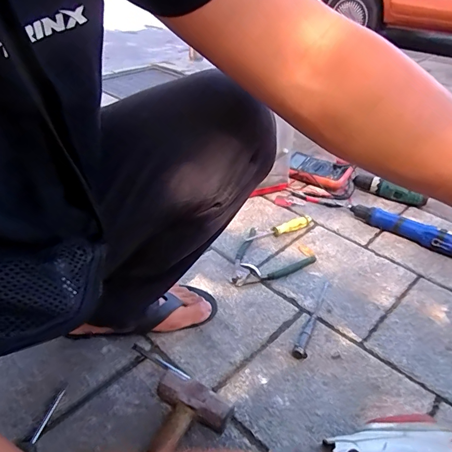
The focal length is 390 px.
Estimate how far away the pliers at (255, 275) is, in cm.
81.6
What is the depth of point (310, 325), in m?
0.700
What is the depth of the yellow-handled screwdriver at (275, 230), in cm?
91.5
